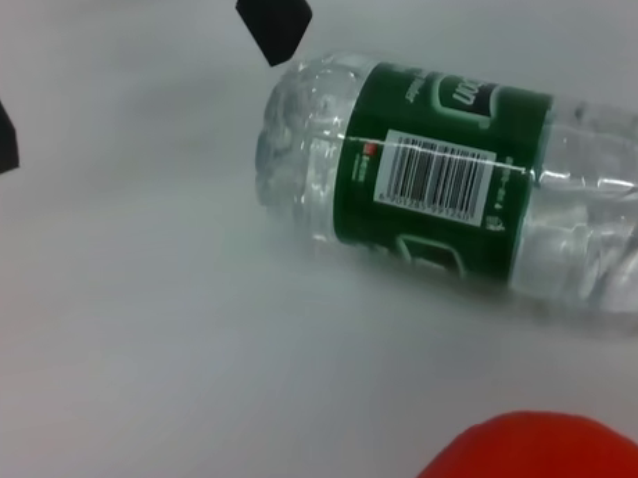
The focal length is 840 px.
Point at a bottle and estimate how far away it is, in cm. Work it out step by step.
Pixel: (597, 211)
Opposite edges: (510, 290), (550, 97)
Span in pixels = √((550 - 510)² + (290 - 97)²) = 197 px
Actual span ≈ 5.6 cm
Distance from the camera = focal length · actual span / span in pixels = 840 · 5.6 / 197 = 23.9 cm
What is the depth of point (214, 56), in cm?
33.5
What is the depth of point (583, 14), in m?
0.33
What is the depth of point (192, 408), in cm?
26.3
